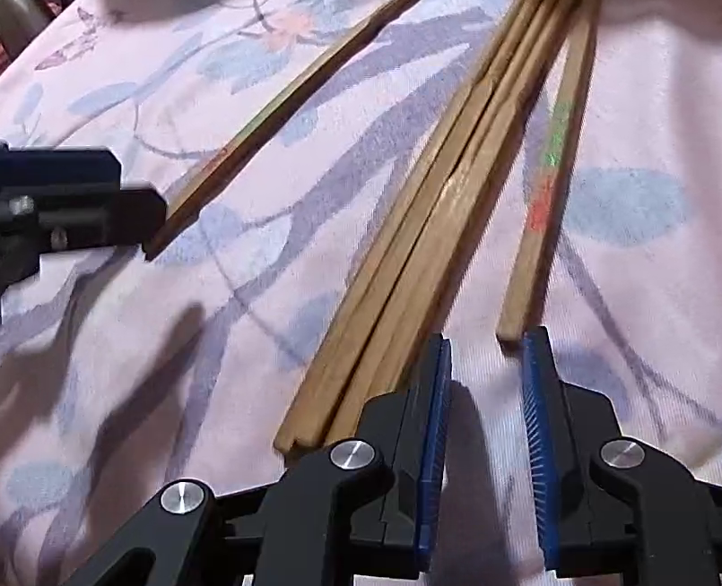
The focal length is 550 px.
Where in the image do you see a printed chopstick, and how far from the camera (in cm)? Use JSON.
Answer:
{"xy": [554, 148], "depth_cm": 15.3}

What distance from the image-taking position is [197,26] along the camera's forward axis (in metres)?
0.26

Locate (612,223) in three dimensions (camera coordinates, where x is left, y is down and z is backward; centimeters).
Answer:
(-6.6, -1.8, -13.5)

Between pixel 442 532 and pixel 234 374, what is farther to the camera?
pixel 234 374

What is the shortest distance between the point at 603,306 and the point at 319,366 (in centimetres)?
7.2

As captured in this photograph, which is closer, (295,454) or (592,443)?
(592,443)

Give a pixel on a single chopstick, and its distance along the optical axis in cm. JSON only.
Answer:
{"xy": [302, 88], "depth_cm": 20.6}

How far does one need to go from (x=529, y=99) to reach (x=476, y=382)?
3.81 inches

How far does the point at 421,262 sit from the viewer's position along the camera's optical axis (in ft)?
0.48

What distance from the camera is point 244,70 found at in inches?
8.85

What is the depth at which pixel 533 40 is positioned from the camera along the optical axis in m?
0.18

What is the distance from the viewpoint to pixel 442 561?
111 mm

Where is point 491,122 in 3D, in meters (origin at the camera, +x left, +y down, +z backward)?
(-0.040, -0.053, -0.164)

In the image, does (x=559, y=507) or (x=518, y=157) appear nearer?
(x=559, y=507)

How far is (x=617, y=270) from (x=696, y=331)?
2.6cm

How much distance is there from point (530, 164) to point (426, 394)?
0.291ft

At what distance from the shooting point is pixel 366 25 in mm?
214

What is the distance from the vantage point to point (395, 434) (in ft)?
0.29

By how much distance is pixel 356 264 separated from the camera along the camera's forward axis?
15.6 cm
